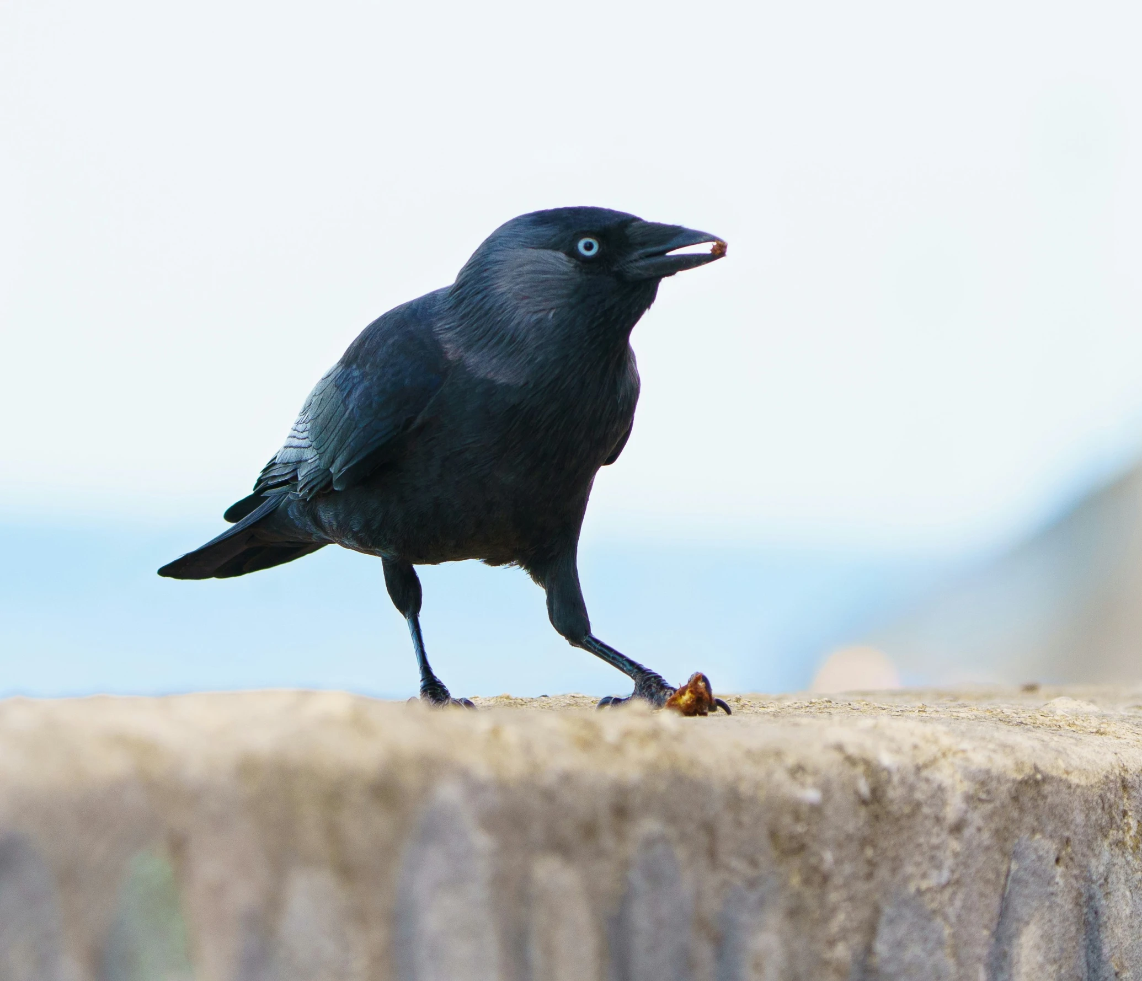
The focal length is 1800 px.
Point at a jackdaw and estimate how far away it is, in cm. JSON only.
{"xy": [474, 423], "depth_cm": 71.6}
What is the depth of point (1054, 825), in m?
0.587
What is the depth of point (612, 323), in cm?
72.4
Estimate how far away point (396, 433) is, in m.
0.733
